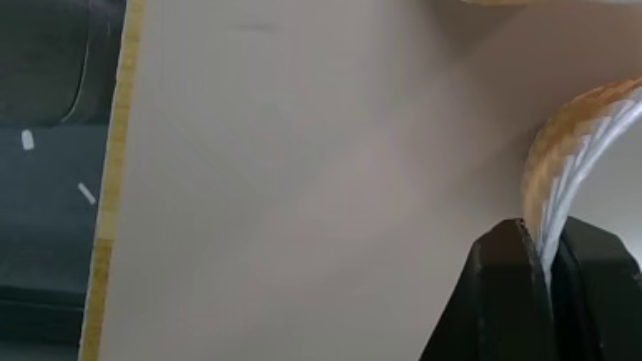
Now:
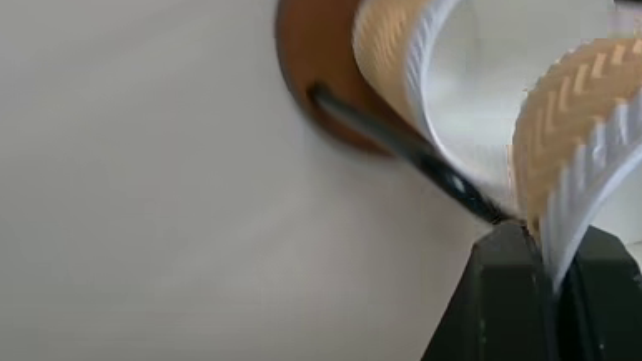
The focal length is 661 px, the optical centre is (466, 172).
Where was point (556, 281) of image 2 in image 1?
on the gripper
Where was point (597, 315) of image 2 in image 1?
on the gripper
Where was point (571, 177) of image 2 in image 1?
moved
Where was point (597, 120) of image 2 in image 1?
moved
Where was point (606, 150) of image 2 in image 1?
moved
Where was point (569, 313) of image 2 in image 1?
on the gripper
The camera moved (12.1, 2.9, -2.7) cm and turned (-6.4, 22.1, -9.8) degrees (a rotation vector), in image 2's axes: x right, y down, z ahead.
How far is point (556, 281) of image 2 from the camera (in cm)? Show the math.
In image 1: it moves with the camera, so can't triangulate
Depth ≈ 7.7 cm
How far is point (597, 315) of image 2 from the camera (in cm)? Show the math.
In image 1: it moves with the camera, so can't triangulate
Depth ≈ 6.9 cm
